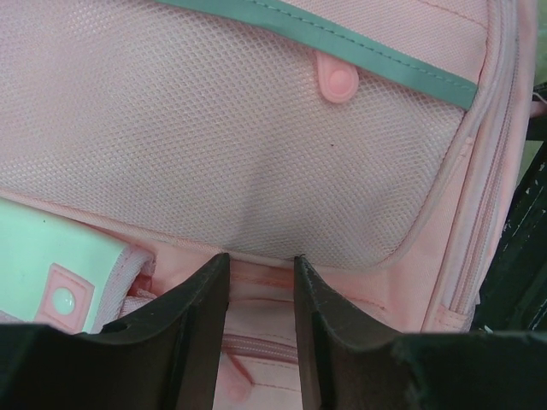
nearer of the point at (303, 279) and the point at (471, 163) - The point at (303, 279)
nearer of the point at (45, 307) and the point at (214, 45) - The point at (214, 45)
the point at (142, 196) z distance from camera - 12.5 cm
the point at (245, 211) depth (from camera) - 13.0 cm
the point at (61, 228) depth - 13.2 cm
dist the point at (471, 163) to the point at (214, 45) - 11.7 cm
